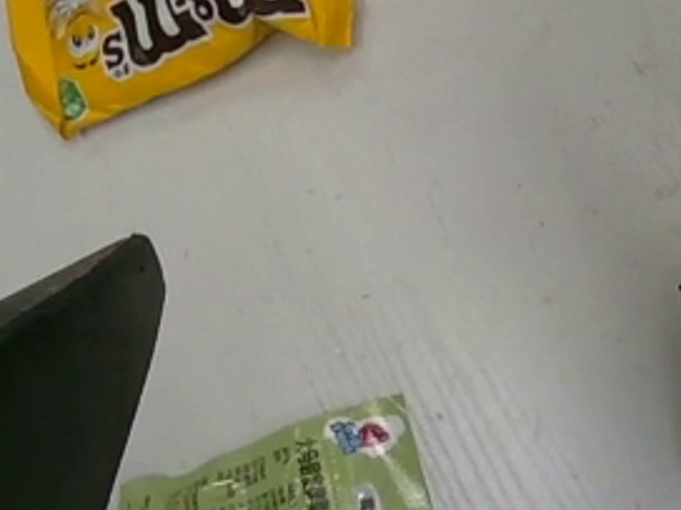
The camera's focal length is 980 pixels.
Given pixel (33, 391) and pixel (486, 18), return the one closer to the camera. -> Pixel (33, 391).
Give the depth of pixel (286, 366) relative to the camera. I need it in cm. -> Approx. 33.2 centimetres.
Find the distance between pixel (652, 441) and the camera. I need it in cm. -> Approx. 28.7 centimetres.
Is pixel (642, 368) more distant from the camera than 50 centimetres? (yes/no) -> No.
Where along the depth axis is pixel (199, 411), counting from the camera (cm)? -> Approx. 34.2 centimetres.
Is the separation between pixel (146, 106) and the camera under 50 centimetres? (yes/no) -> Yes.
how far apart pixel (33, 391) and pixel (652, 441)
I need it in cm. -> Approx. 21.8 centimetres.
